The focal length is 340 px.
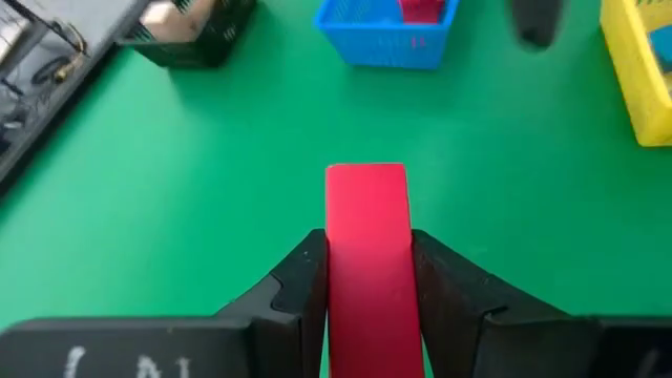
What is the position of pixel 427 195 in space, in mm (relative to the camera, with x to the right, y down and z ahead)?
(66, 3, 252)

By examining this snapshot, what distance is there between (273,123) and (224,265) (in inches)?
5.47

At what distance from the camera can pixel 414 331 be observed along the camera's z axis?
9.3cm

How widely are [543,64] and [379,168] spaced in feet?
0.791

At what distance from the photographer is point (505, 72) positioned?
0.919ft

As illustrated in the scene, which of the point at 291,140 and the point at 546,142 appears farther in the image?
the point at 291,140

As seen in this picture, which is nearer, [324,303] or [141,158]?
[324,303]

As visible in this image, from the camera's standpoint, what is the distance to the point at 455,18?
0.322 meters

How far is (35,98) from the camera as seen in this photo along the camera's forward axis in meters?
2.091

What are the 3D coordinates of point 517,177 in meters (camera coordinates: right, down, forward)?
(0.126, -0.010, 0.239)

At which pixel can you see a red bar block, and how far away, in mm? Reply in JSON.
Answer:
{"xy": [366, 227], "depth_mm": 105}

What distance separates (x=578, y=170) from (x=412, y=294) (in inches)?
7.87

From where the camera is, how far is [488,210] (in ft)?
0.769

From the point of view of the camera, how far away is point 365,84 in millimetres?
316

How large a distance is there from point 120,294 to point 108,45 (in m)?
0.347

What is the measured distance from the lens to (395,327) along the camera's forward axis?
94mm

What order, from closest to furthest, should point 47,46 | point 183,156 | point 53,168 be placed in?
point 183,156 → point 53,168 → point 47,46

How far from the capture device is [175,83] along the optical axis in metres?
0.398
